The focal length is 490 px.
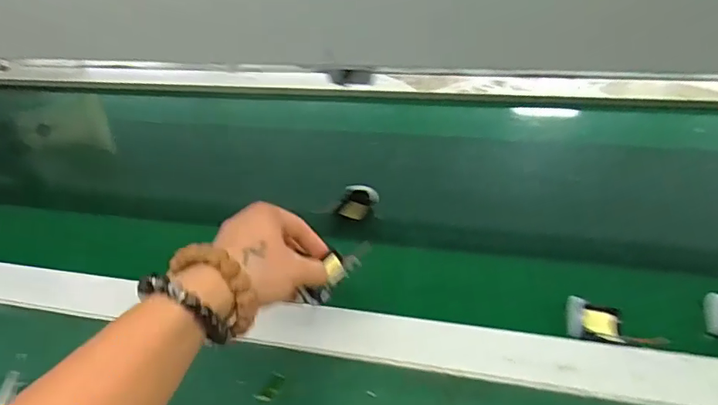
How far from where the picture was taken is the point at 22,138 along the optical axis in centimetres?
92.7

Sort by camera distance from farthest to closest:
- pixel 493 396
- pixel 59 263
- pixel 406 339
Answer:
pixel 59 263
pixel 406 339
pixel 493 396

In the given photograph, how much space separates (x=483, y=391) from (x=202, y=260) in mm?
243

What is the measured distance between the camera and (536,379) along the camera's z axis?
39.4 centimetres

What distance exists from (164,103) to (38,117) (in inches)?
9.03

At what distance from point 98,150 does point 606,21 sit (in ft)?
3.13

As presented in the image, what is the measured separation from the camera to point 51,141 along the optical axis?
94.7 centimetres

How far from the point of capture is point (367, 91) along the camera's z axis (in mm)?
792

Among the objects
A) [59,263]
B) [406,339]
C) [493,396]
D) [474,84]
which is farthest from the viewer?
[59,263]

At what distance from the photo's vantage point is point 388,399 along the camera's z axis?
1.288 feet

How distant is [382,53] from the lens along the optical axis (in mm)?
825

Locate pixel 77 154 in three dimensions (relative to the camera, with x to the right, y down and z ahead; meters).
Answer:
(-0.568, -0.096, 0.983)

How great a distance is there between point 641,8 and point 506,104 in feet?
0.74

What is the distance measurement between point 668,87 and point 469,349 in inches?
21.42

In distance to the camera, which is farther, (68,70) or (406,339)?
(68,70)

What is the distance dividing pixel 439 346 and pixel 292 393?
0.13 meters

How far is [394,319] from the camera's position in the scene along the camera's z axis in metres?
0.45

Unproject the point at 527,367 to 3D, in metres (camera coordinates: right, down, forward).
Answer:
(0.139, 0.136, 0.401)

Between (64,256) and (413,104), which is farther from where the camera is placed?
(64,256)

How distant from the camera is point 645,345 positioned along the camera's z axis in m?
0.41

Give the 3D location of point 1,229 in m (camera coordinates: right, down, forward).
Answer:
(-0.619, 0.047, 0.842)

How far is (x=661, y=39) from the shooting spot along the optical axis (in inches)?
26.88

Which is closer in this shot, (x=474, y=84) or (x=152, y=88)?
(x=474, y=84)
